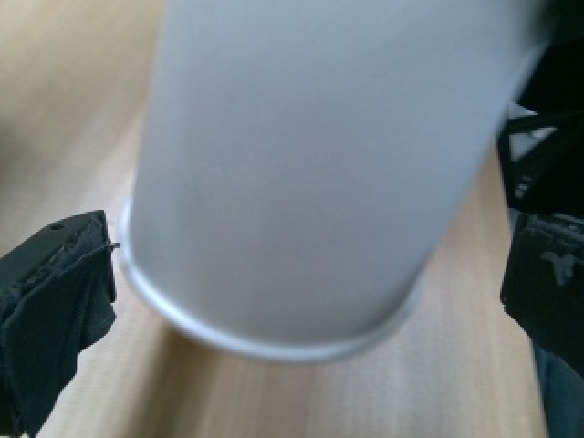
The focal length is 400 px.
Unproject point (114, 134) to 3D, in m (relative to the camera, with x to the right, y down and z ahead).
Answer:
(-0.093, -0.044, 0.200)

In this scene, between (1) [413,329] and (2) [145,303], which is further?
(1) [413,329]

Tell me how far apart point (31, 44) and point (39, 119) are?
5.8 cm

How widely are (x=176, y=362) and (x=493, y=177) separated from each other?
0.241 meters

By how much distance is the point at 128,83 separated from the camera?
0.222 meters

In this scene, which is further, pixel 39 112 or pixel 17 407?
pixel 39 112

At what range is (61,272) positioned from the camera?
0.069 meters

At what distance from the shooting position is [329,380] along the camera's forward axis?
6.73 inches

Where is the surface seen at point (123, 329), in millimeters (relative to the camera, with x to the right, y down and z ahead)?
(-67, 44, 153)

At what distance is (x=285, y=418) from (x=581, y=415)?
149mm

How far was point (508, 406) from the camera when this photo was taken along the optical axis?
193 mm

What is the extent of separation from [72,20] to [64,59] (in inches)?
1.41

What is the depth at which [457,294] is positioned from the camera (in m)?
0.218

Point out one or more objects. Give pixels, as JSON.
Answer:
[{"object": "cup wall", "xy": [300, 165]}]

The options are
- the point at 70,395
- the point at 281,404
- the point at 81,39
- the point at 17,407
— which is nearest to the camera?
the point at 17,407

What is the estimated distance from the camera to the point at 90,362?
143mm

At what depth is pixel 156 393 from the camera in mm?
146

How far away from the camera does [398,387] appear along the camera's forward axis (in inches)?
7.06
